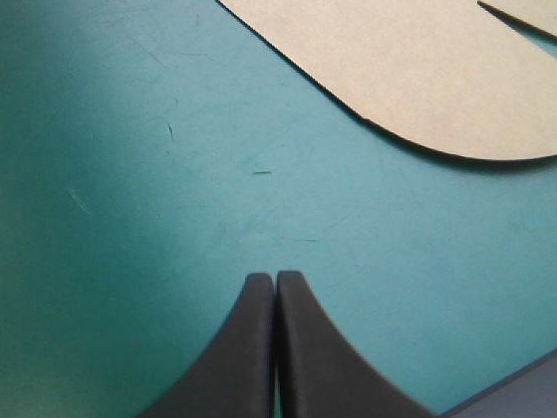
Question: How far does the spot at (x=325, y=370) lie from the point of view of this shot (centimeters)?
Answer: 8 cm

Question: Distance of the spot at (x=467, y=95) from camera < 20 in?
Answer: Yes

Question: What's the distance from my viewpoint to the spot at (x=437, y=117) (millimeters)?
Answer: 257 mm

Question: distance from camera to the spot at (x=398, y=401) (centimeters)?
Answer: 7 cm

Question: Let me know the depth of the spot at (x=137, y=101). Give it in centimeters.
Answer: 25 cm

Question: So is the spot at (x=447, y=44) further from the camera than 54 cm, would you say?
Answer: No

